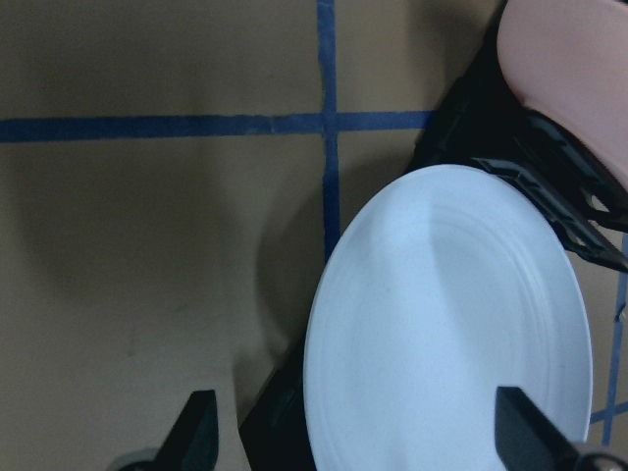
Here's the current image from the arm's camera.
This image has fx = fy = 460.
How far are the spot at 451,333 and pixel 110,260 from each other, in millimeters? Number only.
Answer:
189
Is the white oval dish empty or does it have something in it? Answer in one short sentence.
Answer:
The white oval dish looks empty.
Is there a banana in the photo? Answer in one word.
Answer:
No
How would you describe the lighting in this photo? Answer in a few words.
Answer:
Somewhat dim, with soft shadows
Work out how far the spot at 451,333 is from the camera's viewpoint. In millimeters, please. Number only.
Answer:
269
